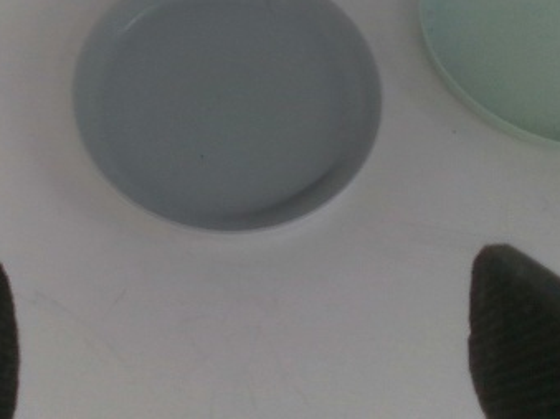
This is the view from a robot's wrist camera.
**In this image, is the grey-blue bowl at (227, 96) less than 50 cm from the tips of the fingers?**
Yep.

